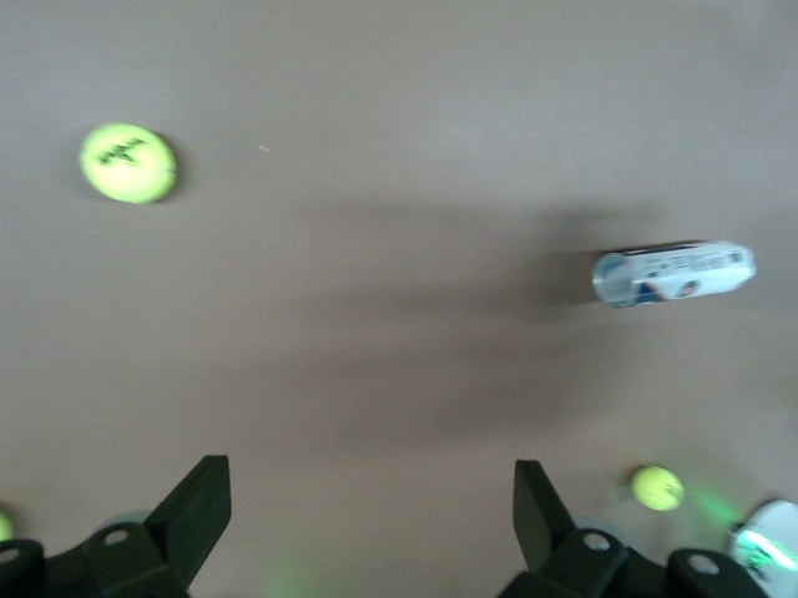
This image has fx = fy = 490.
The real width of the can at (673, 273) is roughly 7.0 cm.
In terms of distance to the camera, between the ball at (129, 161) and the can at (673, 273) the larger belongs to the can.
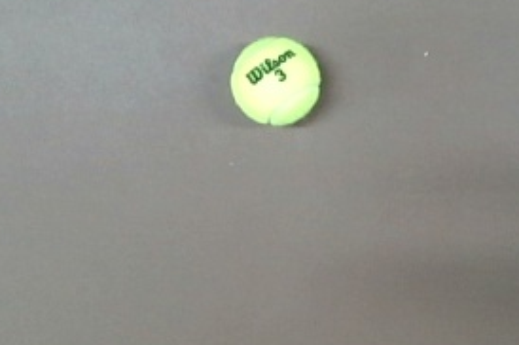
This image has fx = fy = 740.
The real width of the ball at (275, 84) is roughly 6.9 cm.
